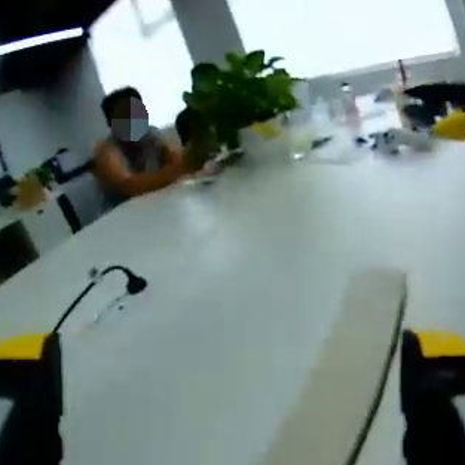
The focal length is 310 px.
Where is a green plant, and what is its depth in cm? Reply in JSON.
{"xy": [239, 94], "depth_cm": 96.3}
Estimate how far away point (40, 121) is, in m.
4.32
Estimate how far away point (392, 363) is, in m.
0.22
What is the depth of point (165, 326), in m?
0.38
